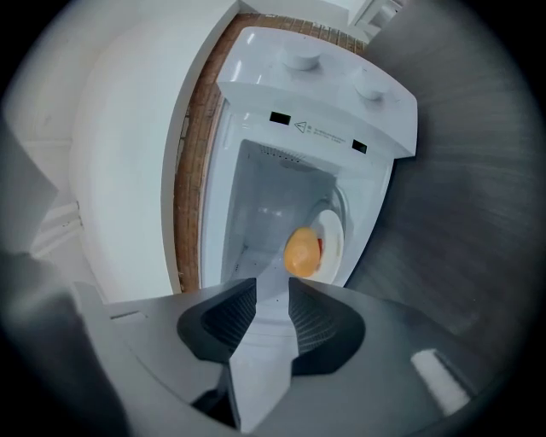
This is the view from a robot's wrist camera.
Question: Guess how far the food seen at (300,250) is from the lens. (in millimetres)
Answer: 211 millimetres.

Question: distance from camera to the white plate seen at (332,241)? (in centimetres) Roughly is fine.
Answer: 20 centimetres.

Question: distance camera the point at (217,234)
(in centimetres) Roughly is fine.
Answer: 16 centimetres.

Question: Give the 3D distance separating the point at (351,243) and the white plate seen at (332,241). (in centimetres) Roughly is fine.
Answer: 3 centimetres.

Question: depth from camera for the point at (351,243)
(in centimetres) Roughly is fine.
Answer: 18 centimetres.

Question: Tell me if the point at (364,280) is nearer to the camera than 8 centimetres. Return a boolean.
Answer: False

